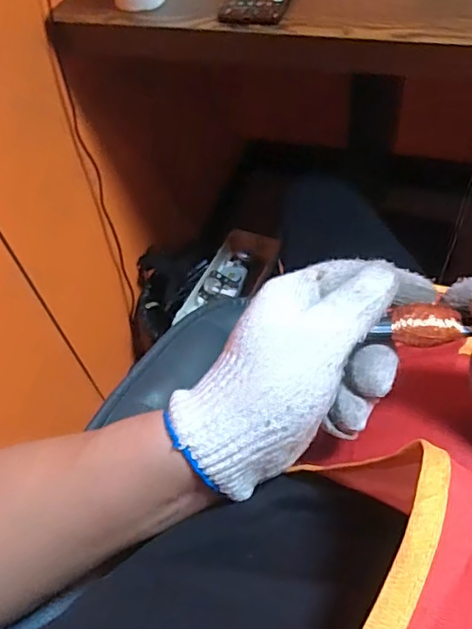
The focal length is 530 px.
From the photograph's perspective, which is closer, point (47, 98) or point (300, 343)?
point (300, 343)

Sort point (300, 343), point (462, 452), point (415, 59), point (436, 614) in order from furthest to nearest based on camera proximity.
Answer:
1. point (415, 59)
2. point (462, 452)
3. point (300, 343)
4. point (436, 614)

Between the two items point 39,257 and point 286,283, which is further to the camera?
point 39,257

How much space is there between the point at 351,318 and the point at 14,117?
53.3cm

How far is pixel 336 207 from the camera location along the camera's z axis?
734 millimetres

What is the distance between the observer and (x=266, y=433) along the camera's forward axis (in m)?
0.256

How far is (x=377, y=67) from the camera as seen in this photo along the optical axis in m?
0.888

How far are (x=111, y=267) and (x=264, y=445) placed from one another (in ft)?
2.331

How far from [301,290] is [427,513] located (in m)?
0.131

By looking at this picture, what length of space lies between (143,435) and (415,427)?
0.500 feet

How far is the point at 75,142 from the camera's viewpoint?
73.8 centimetres

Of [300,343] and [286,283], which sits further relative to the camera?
[286,283]

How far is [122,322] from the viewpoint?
99.9 cm

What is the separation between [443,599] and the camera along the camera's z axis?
17.5 cm

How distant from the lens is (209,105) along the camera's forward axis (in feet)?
3.126

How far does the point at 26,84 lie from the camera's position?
62.3cm

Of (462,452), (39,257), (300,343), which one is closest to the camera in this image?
(300,343)

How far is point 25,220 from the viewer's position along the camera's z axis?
2.282 ft

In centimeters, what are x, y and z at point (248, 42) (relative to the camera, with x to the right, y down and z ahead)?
(2.2, -46.1, 88.6)

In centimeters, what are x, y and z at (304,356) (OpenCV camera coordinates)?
(3.3, 2.0, 25.5)

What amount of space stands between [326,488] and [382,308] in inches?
3.81

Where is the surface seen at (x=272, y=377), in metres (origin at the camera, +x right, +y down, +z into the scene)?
(0.017, 0.030, 0.255)

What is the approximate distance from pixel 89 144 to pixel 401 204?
58.3 cm
